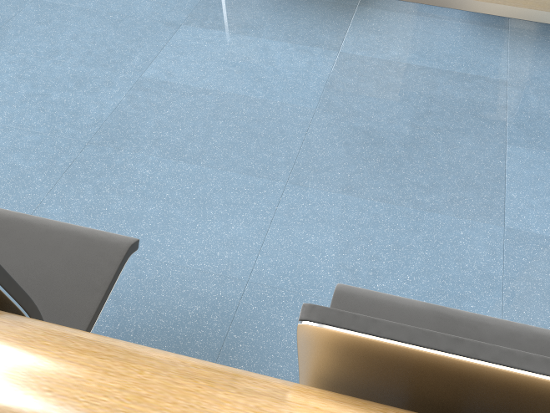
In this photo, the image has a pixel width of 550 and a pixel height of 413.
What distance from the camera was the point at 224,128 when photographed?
278 centimetres

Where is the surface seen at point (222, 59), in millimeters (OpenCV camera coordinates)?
(-226, -630, 3174)

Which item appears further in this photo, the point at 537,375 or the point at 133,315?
the point at 133,315

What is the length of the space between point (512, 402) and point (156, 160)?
72.1 inches

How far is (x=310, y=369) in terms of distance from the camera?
3.57 ft

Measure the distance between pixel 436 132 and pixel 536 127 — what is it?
1.35 feet

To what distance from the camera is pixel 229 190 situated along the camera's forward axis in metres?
2.50

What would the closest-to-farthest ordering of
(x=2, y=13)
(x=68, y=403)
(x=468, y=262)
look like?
(x=68, y=403) < (x=468, y=262) < (x=2, y=13)

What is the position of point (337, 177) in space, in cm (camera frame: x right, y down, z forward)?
(22, -10, 259)

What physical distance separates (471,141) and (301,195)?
750mm

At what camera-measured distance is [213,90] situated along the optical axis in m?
2.98

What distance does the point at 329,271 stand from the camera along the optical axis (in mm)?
2238

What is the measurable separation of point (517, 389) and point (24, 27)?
2.95 meters

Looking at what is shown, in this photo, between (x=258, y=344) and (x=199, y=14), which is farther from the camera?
(x=199, y=14)

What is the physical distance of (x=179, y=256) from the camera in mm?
2251

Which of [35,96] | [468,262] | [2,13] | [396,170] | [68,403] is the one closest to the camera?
[68,403]

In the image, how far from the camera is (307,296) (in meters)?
2.15

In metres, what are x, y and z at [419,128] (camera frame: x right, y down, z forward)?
(0.56, -0.30, 2.85)

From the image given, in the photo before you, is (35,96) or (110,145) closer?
(110,145)

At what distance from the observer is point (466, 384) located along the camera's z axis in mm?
962

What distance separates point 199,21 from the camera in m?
3.44

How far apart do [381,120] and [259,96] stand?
50 cm

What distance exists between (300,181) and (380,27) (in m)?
1.27
